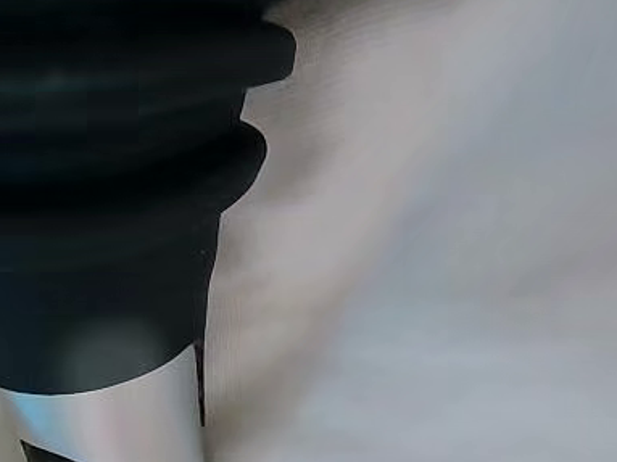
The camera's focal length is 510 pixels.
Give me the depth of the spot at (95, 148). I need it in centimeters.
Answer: About 6.2 centimeters.
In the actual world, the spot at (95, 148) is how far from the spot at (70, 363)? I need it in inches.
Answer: About 1.4 inches.
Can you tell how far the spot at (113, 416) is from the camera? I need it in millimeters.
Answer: About 84 millimeters.
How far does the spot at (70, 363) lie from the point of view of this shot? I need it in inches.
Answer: About 3.0 inches.
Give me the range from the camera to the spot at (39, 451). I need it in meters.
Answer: About 0.087 meters.
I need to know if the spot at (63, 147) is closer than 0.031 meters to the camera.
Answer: No.
